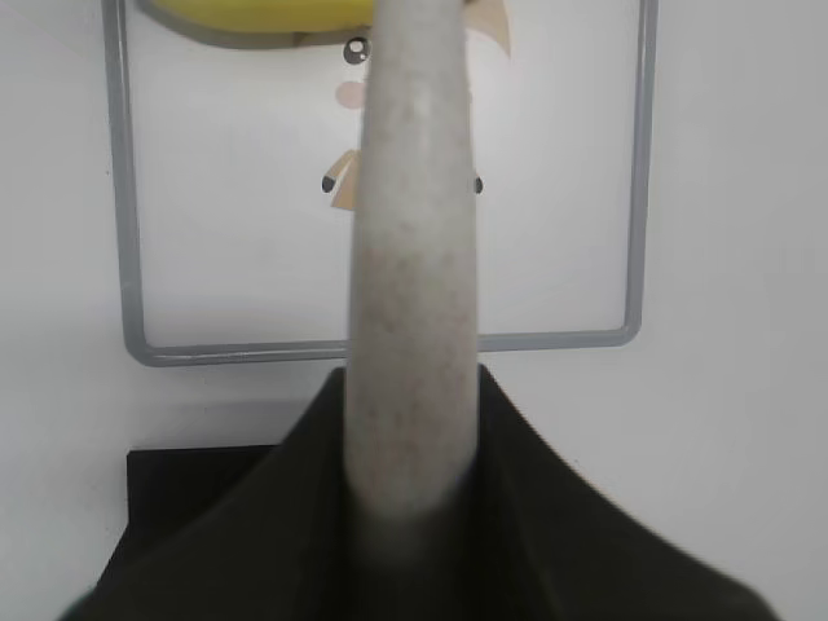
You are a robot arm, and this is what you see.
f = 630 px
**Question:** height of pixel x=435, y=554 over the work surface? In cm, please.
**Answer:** Its height is 19.5 centimetres.

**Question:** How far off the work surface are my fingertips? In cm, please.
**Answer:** The tips are 15.5 centimetres up.

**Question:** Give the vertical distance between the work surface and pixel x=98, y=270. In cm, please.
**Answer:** Its height is 0.0 centimetres.

